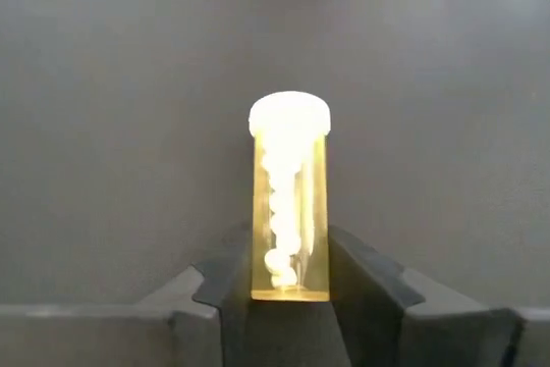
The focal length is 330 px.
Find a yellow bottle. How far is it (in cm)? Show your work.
Pixel: (289, 113)
Opposite edges: (289, 92), (289, 300)
Size in pixels = 300 - 92 = 208 px
Actual size ≈ 6.3 cm
Depth = focal length × actual size / size in pixels = 330 × 6.3 / 208 = 10.0 cm
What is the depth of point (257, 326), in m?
0.101
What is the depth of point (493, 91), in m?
0.146
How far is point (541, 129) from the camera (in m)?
0.142
